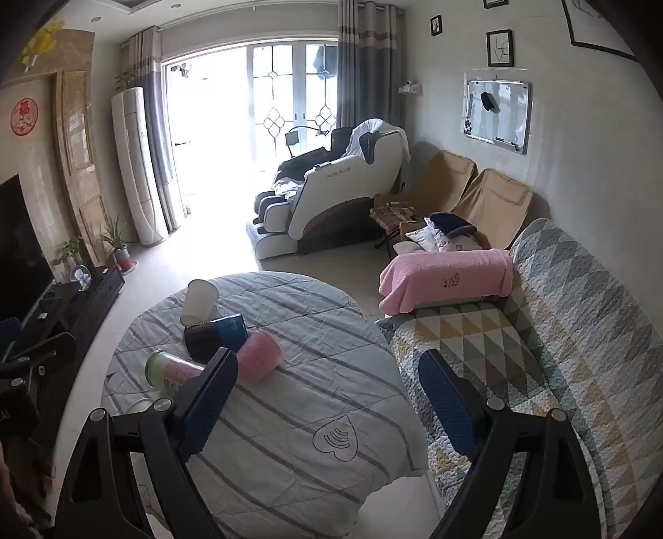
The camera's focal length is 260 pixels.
From the camera, how far is the pink cup at (259, 360)?

35 cm.

When you look at this photo, can you tell me which of the two, the spot at pixel (462, 202) or the spot at pixel (320, 249), is positioned farther away from the camera that took it?

The spot at pixel (320, 249).

How far away from the viewer does the spot at pixel (205, 393) sit?

8 cm.

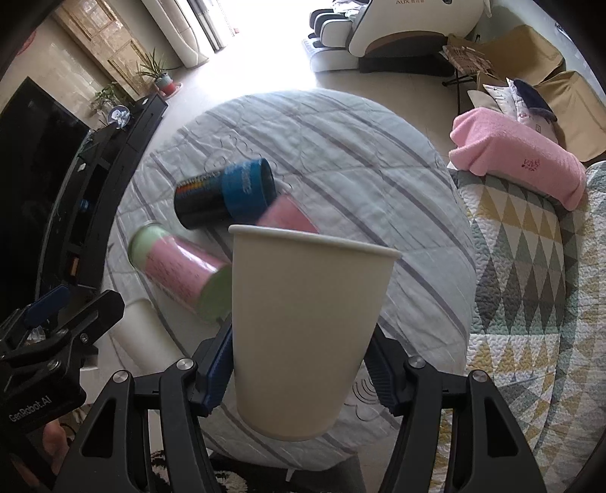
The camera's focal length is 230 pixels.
From the camera, how far is the white paper cup at (303, 333)?

7 cm.

When you look at this photo, can you tell me which of the two, the round table at (416, 212) or the spot at pixel (354, 398), is positioned farther away from the camera that took it?

The round table at (416, 212).

How far away from the viewer does the spot at pixel (166, 100) sit?

153 cm.

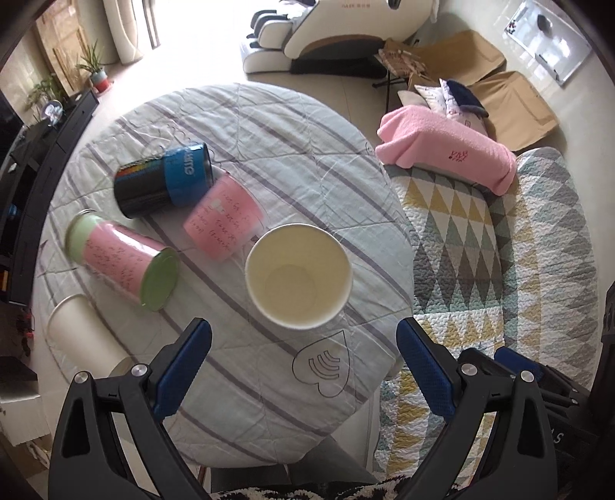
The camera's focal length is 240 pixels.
From the camera, how far is the paper cup at (299, 278)?

24 cm.

When you look at this photo, can you tell me which of the two, the spot at pixel (456, 428) or the spot at pixel (153, 182), is positioned farther away from the camera that took it?

The spot at pixel (153, 182).

How far away from the viewer does the spot at pixel (487, 207) sit?

79 cm.

